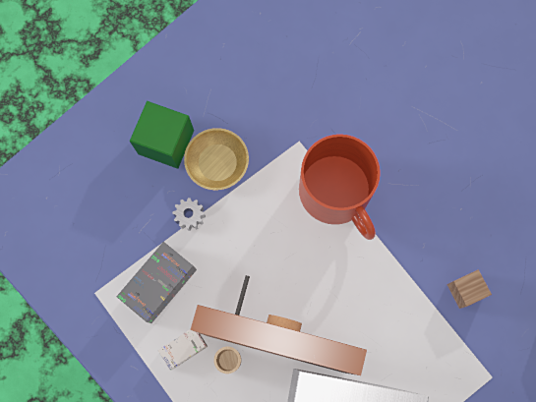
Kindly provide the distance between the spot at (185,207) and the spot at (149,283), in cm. 10.3
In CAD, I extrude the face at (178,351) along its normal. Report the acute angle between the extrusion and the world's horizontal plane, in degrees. 90
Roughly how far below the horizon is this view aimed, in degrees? 76
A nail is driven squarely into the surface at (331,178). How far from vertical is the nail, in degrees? 0
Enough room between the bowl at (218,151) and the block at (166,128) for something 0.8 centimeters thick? No.
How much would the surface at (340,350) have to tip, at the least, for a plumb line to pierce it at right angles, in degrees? 0
